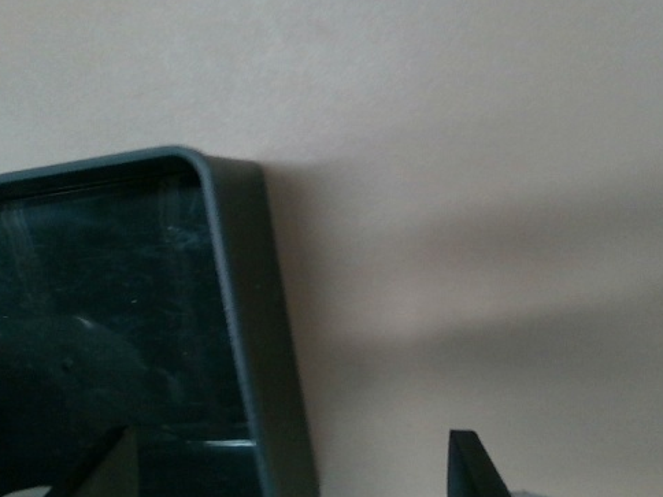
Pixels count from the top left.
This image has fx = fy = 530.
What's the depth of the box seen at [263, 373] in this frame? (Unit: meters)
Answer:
About 0.233 m.
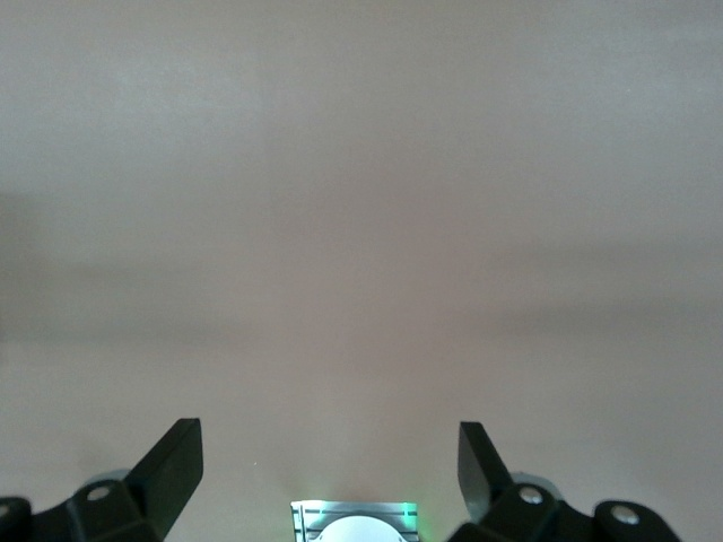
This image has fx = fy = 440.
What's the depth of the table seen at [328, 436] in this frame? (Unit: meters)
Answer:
About 0.646 m.
